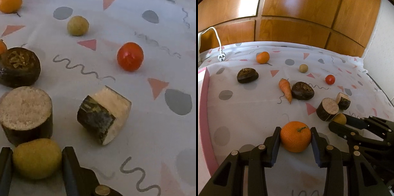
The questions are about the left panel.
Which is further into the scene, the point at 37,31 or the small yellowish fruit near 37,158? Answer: The farther one is the point at 37,31.
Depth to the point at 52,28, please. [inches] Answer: About 9.4 inches from the camera.
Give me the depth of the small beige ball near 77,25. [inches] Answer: I'd say 8.8 inches.
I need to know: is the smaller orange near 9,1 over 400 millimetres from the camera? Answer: No
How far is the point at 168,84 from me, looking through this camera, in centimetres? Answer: The camera is 18.9 centimetres from the point at 168,84.
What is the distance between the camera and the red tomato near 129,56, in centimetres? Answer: About 18.4 centimetres from the camera.
